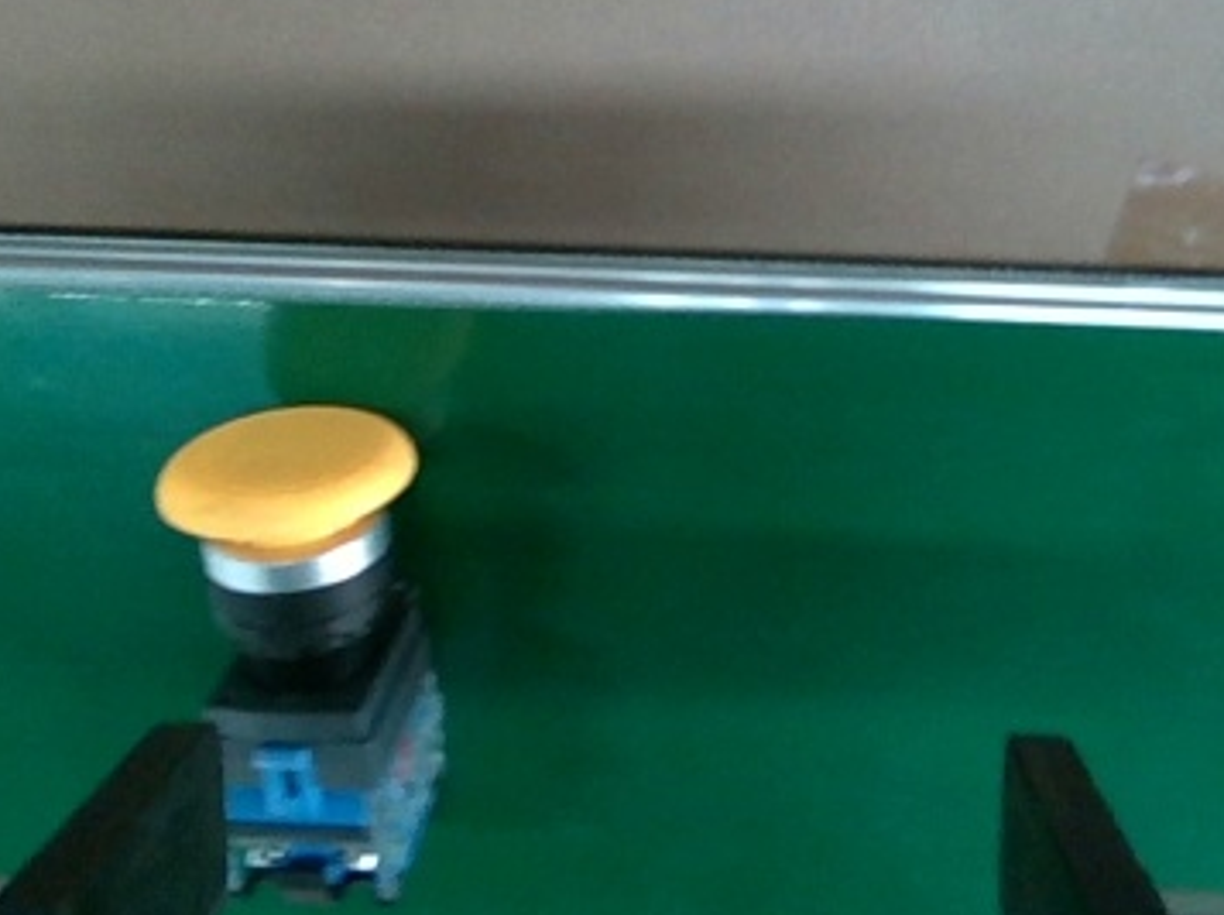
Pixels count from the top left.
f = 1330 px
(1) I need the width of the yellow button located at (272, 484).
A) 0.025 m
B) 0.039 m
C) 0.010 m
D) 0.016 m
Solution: B
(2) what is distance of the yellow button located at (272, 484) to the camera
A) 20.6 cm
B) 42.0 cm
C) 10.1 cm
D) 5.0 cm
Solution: A
